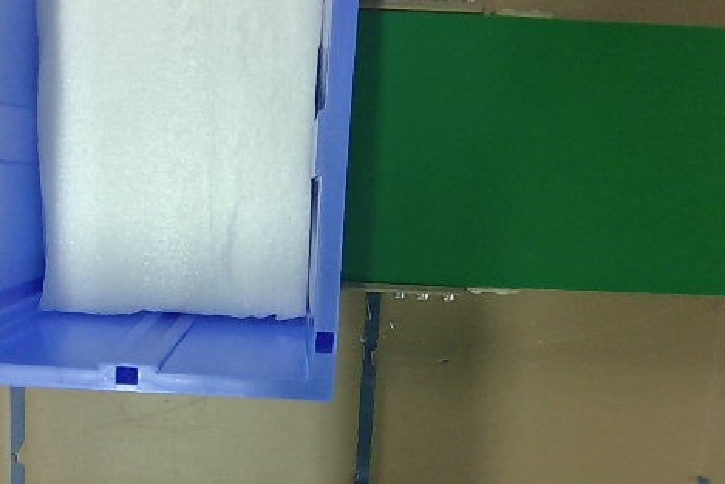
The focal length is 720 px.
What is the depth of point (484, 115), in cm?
39.5
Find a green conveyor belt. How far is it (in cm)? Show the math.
Position in the image: (532, 153)
Edges: (563, 287), (577, 22)
Apparent span = √((577 − 563)² + (287 − 22)²) = 265 px
Actual span ≈ 14.6 cm
Depth = focal length × actual span / apparent span = 720 × 14.6 / 265 = 39.7 cm
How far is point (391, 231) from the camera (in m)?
0.402
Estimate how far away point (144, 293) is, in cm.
44.8
